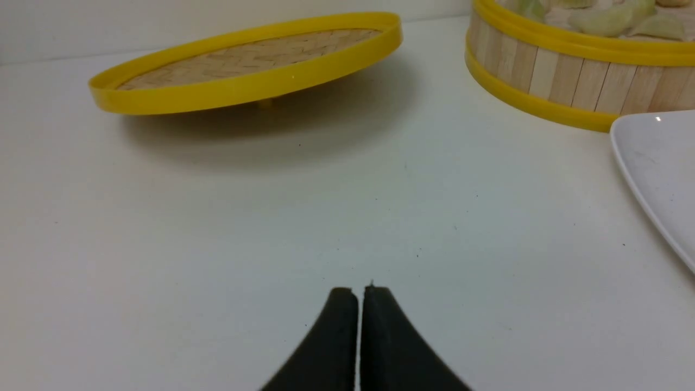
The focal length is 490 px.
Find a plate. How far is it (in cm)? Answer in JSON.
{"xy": [254, 64], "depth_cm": 48.1}
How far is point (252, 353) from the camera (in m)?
0.256
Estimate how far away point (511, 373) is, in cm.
24.3
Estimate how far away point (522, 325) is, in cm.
26.3
